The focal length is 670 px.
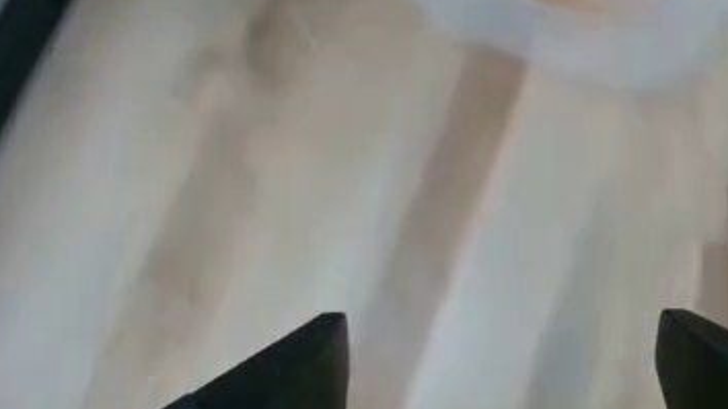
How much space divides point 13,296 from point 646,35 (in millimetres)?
306

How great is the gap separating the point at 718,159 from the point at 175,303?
0.24 metres

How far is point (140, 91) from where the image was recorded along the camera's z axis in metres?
0.33

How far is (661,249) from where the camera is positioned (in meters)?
0.26

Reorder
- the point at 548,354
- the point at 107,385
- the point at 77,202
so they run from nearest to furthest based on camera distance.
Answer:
the point at 548,354
the point at 107,385
the point at 77,202

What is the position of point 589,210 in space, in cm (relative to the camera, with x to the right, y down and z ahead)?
(9.5, 0.3, 27.0)

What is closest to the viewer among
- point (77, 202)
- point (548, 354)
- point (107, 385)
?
point (548, 354)

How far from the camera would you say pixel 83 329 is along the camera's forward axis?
30.5 cm

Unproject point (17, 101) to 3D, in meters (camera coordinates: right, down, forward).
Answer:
(-0.164, -0.049, 0.344)

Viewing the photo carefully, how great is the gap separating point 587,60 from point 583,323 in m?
0.12

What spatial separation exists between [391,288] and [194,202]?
0.10m

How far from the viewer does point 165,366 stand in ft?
0.96

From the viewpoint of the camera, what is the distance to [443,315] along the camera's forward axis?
27.1 centimetres

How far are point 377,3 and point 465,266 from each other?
134 mm

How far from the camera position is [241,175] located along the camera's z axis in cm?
30.9

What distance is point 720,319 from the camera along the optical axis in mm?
246

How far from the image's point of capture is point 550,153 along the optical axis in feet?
0.92

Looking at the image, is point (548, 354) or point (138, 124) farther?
point (138, 124)

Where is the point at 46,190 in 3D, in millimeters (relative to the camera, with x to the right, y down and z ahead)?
(-145, -6, 328)

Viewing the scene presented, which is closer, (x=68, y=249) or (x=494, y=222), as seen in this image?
(x=494, y=222)

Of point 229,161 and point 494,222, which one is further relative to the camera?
point 229,161

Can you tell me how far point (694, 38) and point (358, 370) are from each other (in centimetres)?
20.6

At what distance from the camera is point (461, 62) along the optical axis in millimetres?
302
